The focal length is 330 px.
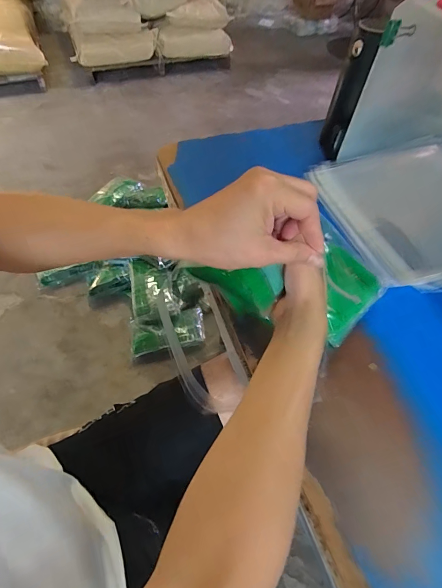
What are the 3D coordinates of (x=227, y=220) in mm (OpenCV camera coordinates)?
(6, -60, 270)

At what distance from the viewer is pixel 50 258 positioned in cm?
33.3

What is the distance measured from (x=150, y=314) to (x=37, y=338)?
46.2 cm

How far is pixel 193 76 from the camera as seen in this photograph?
2.35 meters

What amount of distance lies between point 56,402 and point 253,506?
3.656 ft

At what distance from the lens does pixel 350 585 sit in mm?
329

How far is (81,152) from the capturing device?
2180 mm

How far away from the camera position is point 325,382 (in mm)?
440

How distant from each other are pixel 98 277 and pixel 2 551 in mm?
1183

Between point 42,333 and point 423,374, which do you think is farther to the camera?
point 42,333

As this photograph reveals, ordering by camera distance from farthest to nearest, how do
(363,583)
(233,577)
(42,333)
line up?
(42,333) > (363,583) > (233,577)

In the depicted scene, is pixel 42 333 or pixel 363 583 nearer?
pixel 363 583

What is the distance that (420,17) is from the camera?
499 millimetres

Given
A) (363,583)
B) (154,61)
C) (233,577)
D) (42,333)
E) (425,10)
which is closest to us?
(233,577)

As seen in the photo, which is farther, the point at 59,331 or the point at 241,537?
the point at 59,331

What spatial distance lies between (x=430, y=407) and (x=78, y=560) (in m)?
0.48

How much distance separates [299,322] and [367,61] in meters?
0.53

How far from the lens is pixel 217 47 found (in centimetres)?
222.3

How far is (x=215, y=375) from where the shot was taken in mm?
489

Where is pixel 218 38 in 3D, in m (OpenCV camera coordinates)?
(-0.014, -1.683, 2.180)

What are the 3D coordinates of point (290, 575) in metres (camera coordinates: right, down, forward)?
(0.189, 0.765, 0.901)

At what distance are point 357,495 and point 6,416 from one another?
45.83 inches

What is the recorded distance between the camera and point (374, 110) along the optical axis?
63.4 centimetres
